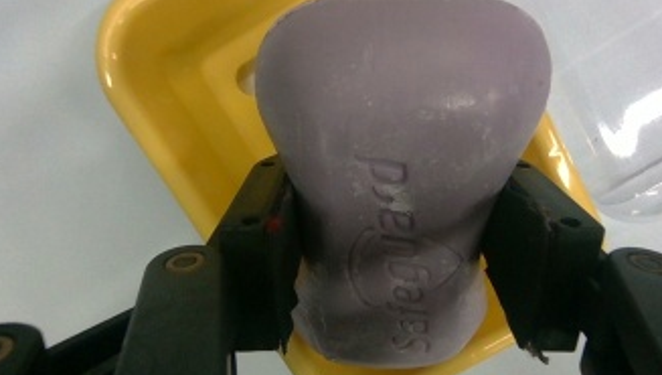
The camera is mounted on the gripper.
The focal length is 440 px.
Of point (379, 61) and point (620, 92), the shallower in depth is point (379, 61).
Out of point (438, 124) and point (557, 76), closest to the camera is point (438, 124).
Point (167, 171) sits 11 cm from the camera.
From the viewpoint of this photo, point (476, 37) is 7 cm away.
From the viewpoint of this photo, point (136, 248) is 15 cm away.
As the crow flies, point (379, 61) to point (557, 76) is 10 cm.
